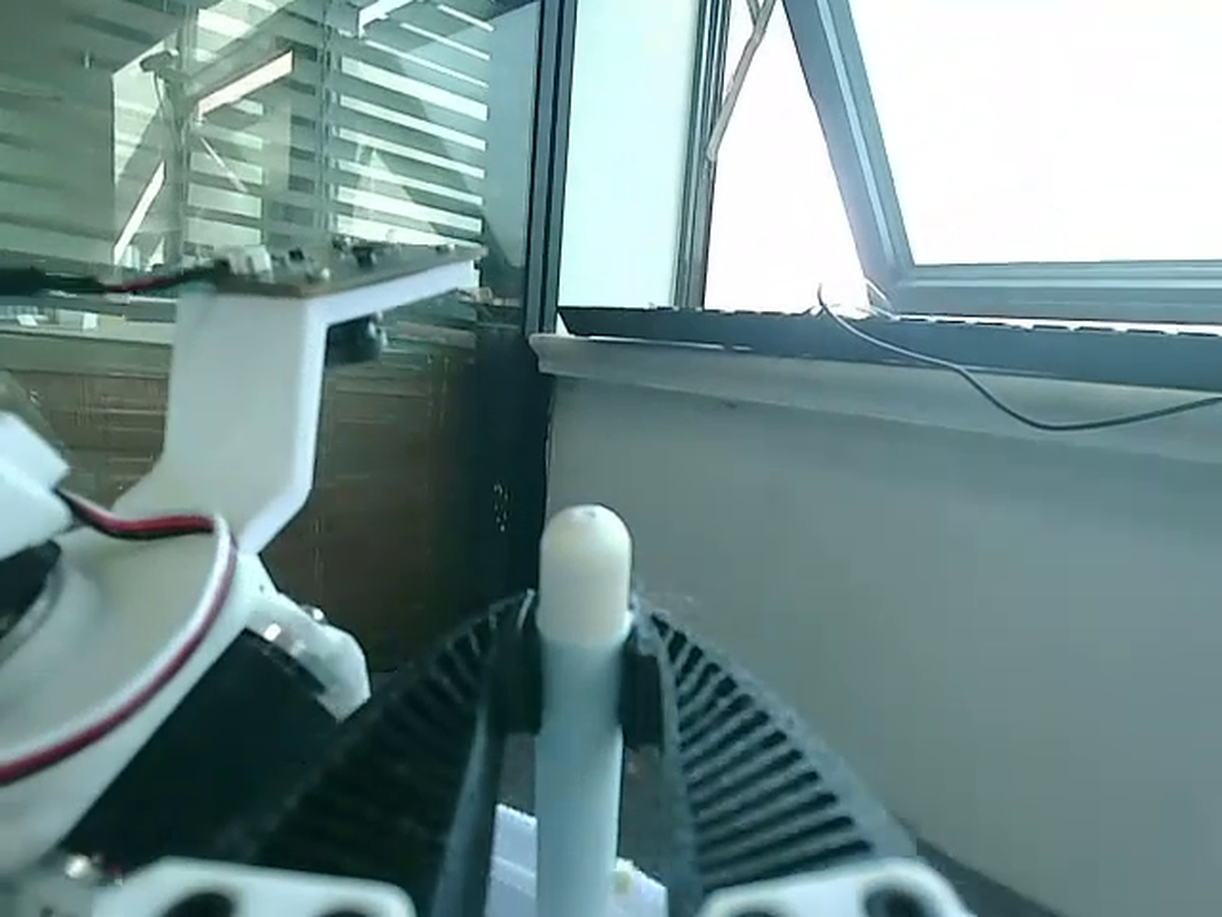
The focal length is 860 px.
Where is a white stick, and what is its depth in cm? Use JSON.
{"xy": [587, 545], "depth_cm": 12.0}
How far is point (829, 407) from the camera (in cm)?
50.5
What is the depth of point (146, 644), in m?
0.110
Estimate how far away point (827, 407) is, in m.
0.506
